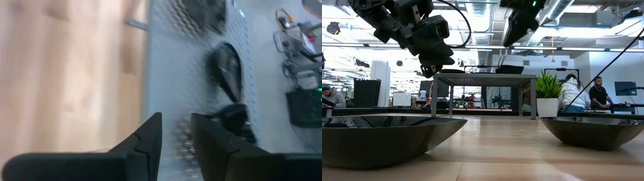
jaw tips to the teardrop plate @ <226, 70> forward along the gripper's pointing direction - 135mm
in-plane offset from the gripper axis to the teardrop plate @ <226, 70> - 84mm to the right / 1mm up
